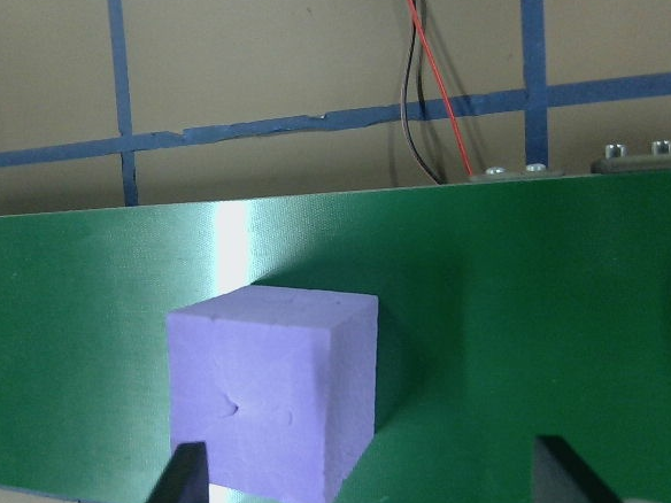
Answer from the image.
Are the camera and pixel <169, 56> less than 5.9 inches apart? Answer yes or no.
no
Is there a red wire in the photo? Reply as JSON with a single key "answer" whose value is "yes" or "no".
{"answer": "yes"}
how far away is the purple block at <274, 389> from the camera in this shot
6.7 inches
what is distance between the purple block at <274, 389> and pixel <631, 413>
5.1 inches
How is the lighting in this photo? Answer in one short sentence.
The lighting is fairly dim, with a bright patch of glare on the green surface.
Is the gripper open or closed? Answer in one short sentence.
The gripper is open, with its two dark fingertips spread apart.
